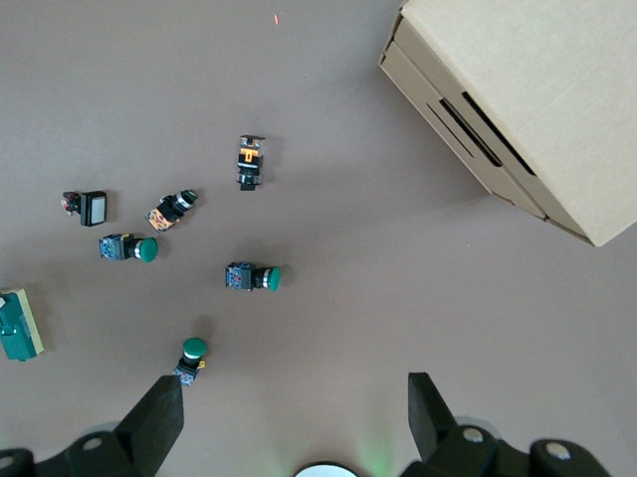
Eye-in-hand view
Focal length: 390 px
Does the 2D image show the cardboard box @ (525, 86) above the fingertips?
Yes.
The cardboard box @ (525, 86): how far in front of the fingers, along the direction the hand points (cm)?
13.2cm.
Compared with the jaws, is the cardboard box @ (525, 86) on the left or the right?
Right.
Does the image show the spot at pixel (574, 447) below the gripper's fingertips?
Yes.
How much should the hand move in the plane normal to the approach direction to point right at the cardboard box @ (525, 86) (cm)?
16.1cm right; 15.7cm up.
